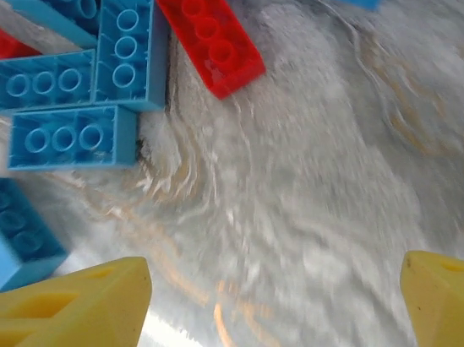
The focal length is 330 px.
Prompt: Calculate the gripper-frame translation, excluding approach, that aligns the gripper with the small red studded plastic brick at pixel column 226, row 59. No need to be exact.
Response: 2 cm to the left, then 4 cm up

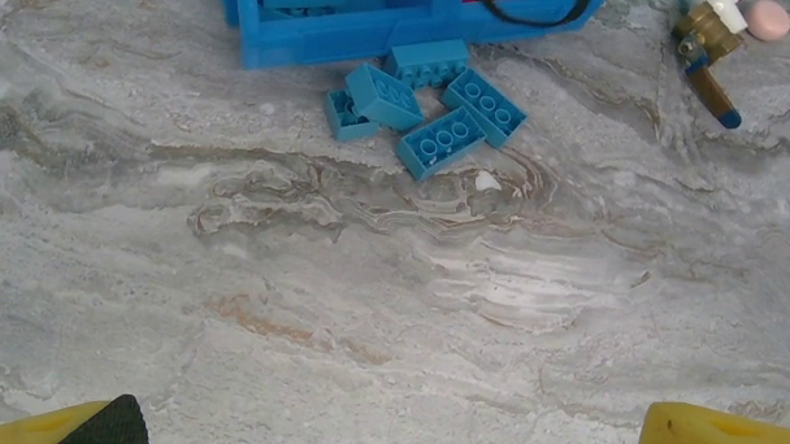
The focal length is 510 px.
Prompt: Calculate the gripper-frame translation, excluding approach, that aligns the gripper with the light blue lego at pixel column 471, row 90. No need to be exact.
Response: 7 cm to the right, then 0 cm up

